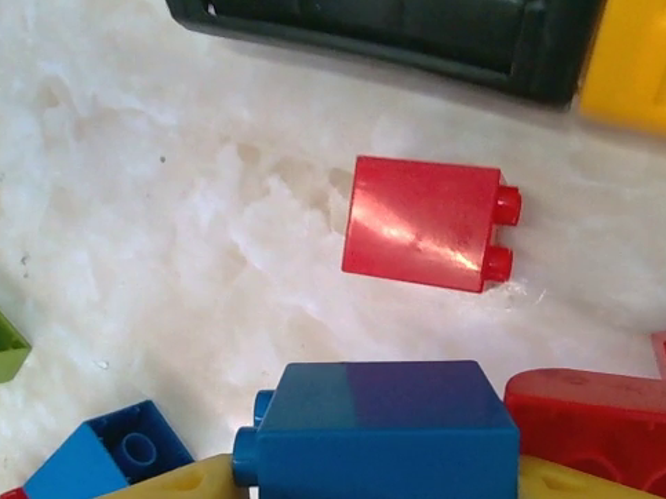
Is the gap between the gripper fingertips and the blue brick at x=375, y=426 larger than 10 mm, measured in a straight line? Return JSON. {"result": true}
what's the camera-frame offset from the black bin at x=382, y=11 to the blue brick at x=375, y=426 (left/right, up/down, forward/back)? Measure in mm. Count right and up and forward as positive. Return JSON. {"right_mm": -3, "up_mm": -89, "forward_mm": -58}
